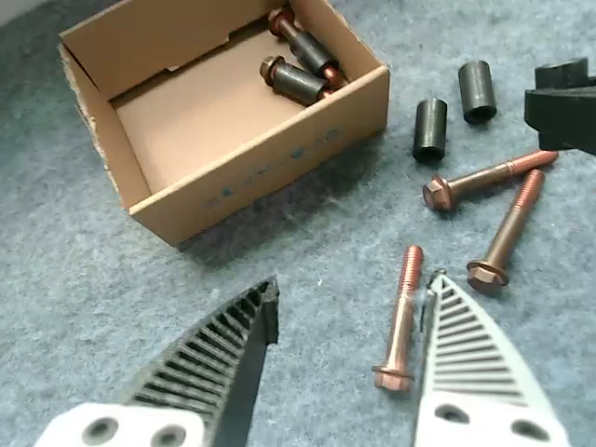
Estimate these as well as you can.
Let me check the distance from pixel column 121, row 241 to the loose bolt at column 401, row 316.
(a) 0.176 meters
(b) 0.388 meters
(a) 0.176 meters
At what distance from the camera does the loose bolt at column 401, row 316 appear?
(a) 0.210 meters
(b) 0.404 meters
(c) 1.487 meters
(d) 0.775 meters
(a) 0.210 meters
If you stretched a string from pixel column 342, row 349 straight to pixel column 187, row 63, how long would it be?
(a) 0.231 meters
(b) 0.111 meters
(a) 0.231 meters
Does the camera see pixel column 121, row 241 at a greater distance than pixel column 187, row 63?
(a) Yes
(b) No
(b) No
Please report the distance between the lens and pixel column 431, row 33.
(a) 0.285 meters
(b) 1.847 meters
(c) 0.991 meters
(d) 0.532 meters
(a) 0.285 meters
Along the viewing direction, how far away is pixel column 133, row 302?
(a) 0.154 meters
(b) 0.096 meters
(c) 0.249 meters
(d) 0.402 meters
(c) 0.249 meters
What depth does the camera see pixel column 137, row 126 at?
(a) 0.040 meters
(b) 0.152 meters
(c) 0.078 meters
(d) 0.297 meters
(d) 0.297 meters
